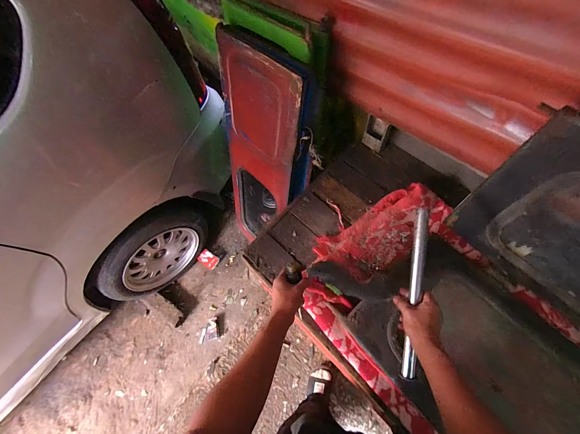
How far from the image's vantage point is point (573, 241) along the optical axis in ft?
1.67

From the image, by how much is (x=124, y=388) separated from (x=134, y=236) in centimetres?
83.8

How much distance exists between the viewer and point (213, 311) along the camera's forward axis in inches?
56.99

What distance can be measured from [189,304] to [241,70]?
4.121 ft

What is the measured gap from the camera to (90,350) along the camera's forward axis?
141.5 centimetres

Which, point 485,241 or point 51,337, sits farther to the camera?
point 51,337

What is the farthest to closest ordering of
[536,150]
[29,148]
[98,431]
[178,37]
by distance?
[98,431] → [178,37] → [29,148] → [536,150]

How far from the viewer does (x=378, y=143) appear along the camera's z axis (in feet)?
2.83

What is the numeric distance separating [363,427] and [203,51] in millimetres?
2148

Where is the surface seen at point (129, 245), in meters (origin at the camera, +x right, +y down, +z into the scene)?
(-0.670, 0.118, 1.108)

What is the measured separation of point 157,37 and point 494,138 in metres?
1.00

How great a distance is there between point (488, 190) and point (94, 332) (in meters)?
1.85

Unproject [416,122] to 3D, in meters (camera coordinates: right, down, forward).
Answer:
(0.337, -0.253, 0.708)

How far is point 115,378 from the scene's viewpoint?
1.35 m

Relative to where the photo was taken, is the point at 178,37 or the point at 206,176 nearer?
the point at 178,37

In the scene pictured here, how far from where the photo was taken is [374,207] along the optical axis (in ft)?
2.62

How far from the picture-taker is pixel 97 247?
3.303ft

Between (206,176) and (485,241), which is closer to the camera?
(485,241)

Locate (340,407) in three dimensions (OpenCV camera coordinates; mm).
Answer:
(211, 805, 1120)

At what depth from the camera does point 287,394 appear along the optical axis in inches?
46.04

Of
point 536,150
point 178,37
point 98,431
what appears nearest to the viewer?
point 536,150

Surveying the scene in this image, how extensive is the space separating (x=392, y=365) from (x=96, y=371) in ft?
5.02

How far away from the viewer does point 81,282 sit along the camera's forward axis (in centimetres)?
104.1
